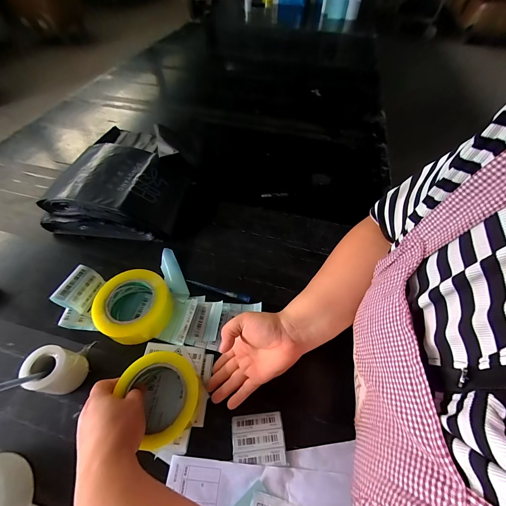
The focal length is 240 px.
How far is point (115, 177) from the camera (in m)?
0.54
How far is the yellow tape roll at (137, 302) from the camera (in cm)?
43.5
